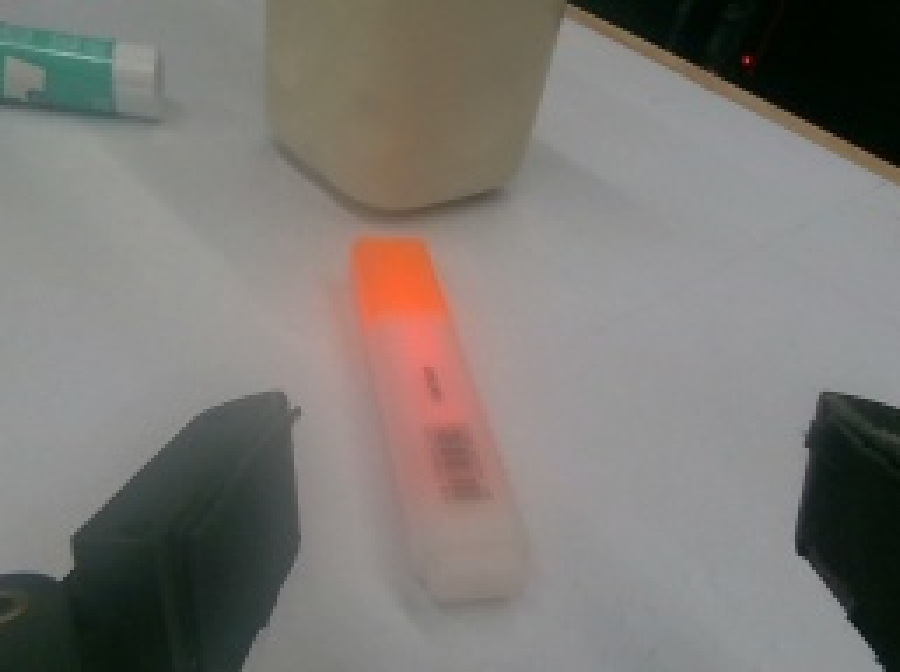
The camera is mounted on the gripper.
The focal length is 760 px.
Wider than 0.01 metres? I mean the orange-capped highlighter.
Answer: yes
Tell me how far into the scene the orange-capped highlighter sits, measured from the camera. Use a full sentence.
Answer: The camera is separated from the orange-capped highlighter by 0.156 metres.
